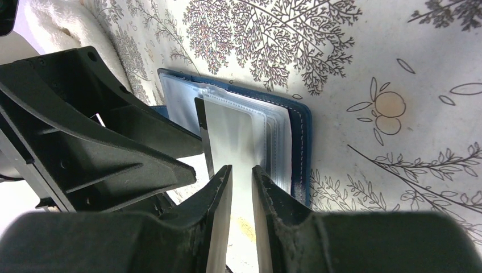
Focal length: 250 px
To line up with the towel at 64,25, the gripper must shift left.
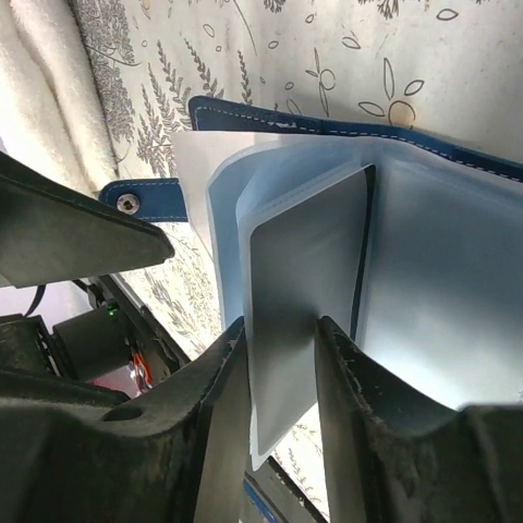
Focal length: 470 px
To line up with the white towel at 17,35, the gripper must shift left.
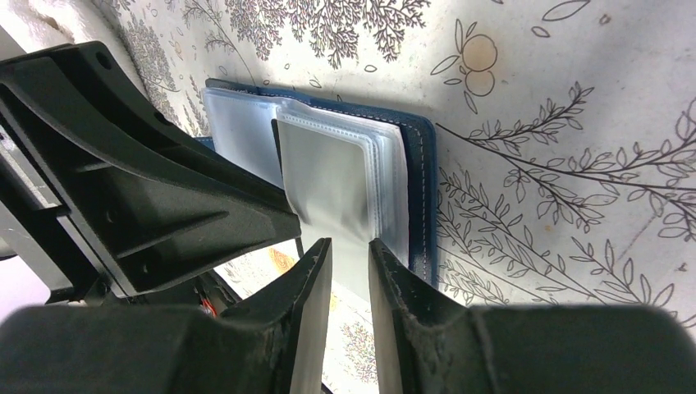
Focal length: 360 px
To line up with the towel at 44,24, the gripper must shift left.
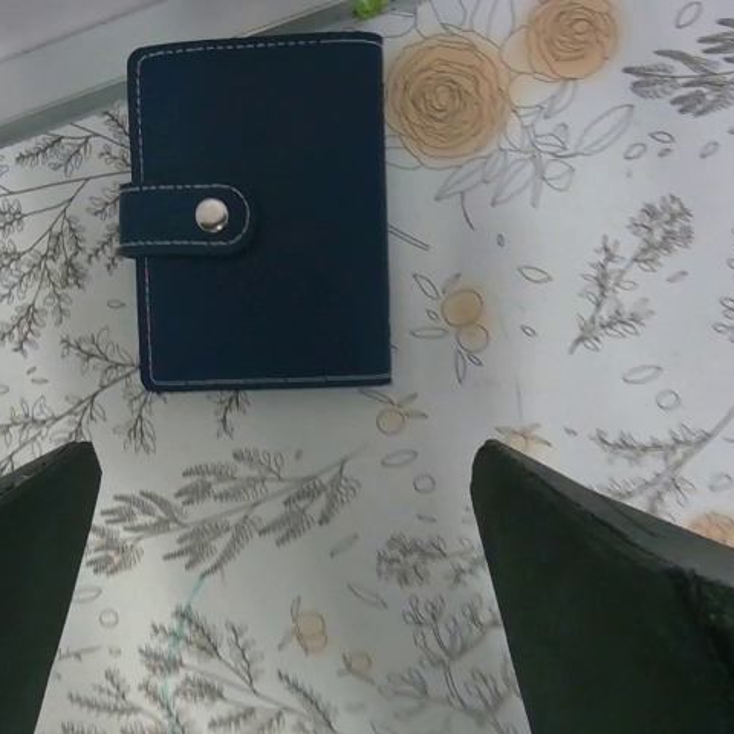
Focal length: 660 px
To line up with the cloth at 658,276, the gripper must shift right.
